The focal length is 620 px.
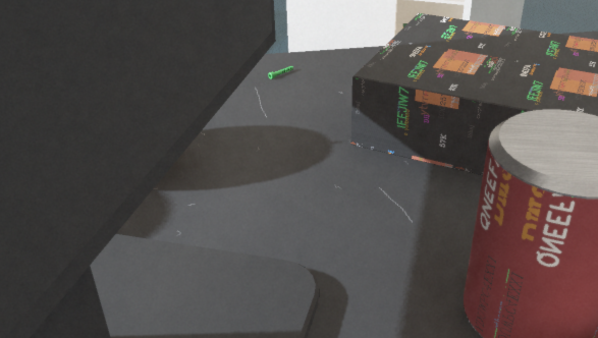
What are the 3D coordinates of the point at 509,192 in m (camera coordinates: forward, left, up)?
(0.266, -0.092, -0.010)

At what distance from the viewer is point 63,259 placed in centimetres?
24.9

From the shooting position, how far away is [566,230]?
0.256 metres

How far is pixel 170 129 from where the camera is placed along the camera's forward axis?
0.324 m

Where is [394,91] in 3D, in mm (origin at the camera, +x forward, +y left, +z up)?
(448, -70, 57)

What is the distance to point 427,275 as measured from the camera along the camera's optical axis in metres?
0.362

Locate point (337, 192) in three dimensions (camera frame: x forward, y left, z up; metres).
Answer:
(0.436, -0.027, -0.017)

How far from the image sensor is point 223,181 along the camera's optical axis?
453mm

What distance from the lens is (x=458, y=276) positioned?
36.1cm

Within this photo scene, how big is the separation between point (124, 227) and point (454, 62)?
0.271m

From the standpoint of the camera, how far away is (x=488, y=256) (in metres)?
0.292

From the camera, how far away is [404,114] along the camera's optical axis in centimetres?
45.4

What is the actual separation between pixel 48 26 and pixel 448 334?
238 mm

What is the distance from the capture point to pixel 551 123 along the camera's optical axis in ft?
0.946
